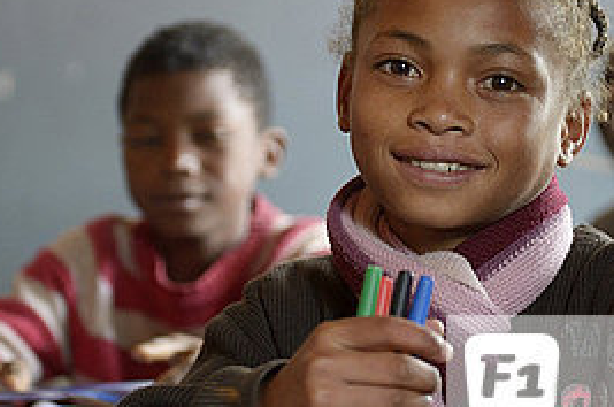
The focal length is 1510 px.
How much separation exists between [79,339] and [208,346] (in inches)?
43.1

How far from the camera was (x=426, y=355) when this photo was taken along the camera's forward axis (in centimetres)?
94

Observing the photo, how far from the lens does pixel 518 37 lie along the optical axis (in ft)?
3.94

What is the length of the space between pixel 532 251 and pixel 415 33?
196 millimetres

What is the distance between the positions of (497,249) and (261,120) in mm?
1403

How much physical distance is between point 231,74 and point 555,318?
138 centimetres

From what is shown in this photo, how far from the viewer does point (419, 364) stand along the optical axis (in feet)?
3.09

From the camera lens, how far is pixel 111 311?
7.63ft

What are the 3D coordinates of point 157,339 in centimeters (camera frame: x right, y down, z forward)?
(-22, 19, 218)

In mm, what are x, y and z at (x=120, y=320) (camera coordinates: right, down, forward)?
(-286, 180, 2320)

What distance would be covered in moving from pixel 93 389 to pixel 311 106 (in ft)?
5.99

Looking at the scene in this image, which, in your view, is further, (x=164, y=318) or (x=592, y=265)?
(x=164, y=318)

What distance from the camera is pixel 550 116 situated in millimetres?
1227

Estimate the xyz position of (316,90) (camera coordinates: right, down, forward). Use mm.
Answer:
(21, -261, 3489)

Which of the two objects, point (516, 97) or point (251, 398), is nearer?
point (251, 398)

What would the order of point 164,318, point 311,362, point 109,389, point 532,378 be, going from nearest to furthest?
point 311,362, point 532,378, point 109,389, point 164,318

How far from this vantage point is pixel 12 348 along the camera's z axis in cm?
218

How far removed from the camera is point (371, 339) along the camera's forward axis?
94cm

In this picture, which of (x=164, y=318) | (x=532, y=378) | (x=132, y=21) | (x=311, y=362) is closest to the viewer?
(x=311, y=362)

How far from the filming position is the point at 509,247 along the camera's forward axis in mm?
1195

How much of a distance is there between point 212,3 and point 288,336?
242cm

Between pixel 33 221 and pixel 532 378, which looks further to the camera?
pixel 33 221

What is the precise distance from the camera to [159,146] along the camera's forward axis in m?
2.42
